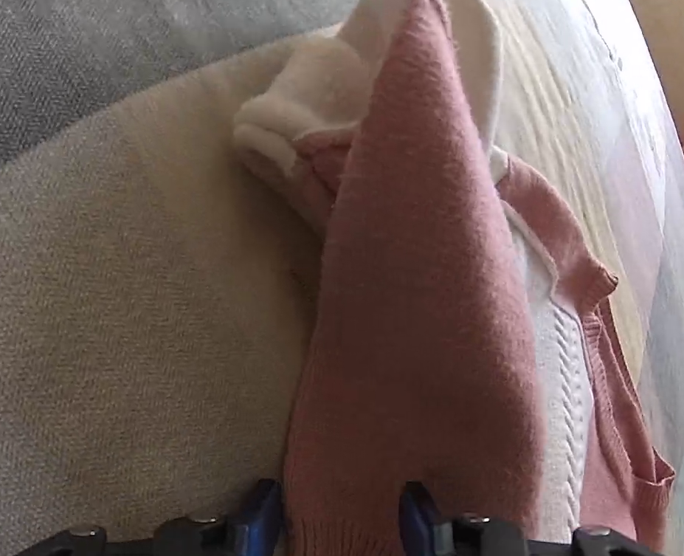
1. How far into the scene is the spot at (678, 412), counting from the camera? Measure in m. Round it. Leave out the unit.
0.58
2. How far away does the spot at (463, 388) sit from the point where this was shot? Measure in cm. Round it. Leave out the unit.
12
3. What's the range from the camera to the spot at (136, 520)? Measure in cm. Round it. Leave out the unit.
11
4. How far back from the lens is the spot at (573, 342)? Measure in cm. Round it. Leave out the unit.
31
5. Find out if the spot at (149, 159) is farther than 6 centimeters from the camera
Yes
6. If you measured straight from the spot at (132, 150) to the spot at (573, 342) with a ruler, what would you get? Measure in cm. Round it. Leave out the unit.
27
